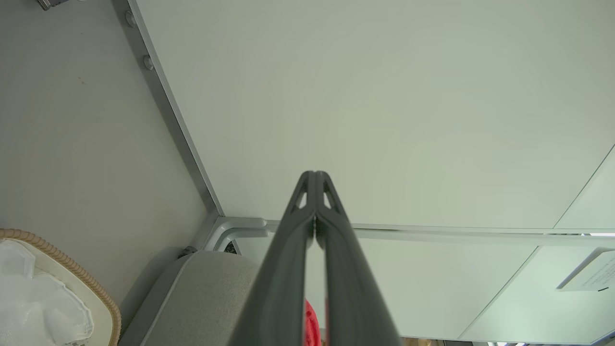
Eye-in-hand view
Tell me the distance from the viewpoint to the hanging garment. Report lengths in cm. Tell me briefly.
The camera can't see the hanging garment from here.
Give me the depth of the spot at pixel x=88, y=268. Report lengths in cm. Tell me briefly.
The distance from the camera to the spot at pixel x=88, y=268 is 44.4 cm.
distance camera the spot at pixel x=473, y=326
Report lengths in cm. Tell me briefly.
Looking through the camera, the spot at pixel x=473, y=326 is about 103.9 cm away.
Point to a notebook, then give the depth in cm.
I can't find the notebook in this picture.
